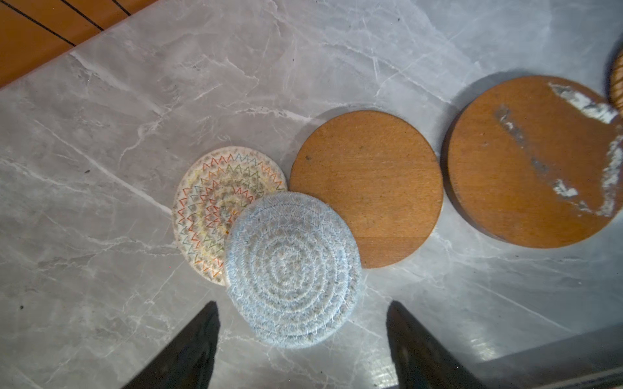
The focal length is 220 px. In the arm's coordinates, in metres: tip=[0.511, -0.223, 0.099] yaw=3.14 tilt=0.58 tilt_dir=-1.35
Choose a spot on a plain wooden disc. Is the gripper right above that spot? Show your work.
Plain wooden disc: at (371, 182)
Going straight down, the gripper lands at: (314, 275)
Error right in the picture: about 0.042 m
Error up in the picture: about 0.062 m
Picture right, in the arm's axes = (cos(yaw), sin(yaw)) = (cos(3.14), sin(3.14)) = (-1.000, 0.002)
Picture up, in the arm's axes = (-sin(yaw), cos(yaw)) = (-0.002, -1.000)
Move = error right * picture right + error up * picture up = 0.042 * (-1.000, 0.002) + 0.062 * (-0.002, -1.000) = (-0.042, -0.062) m
Goal = tip + move = (0.511, -0.223) + (-0.042, -0.062) = (0.469, -0.285) m
Distance to move = sqrt((-0.042)^2 + (-0.062)^2) = 0.075 m
Lined up (within 0.02 m)? 0.075 >= 0.02, so no
